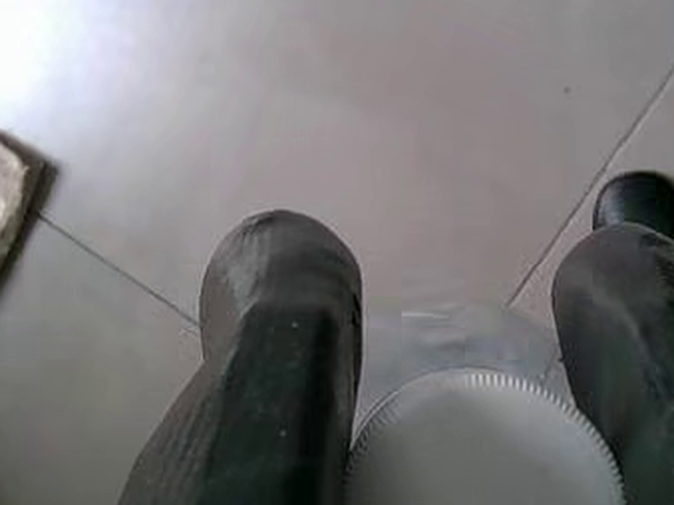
Q1. Going by depth from the camera, is the spot at pixel (40, 354) the nearer one relative to the spot at pixel (505, 128)?
1: Yes
2: No
A1. 2

Q2. Going by depth from the camera, is the spot at pixel (350, 50) the nearer one relative to the spot at pixel (26, 205)?
1: Yes
2: No
A2. 1

Q3. please estimate depth for the spot at pixel (573, 140)
1: 15.5 in
2: 22.8 in
A3. 2

Q4. Based on this photo, what's the distance between the spot at pixel (462, 152) and the spot at pixel (26, 205)?
1: 14.8 in
2: 67.4 in
3: 7.0 in
4: 31.6 in
A4. 1

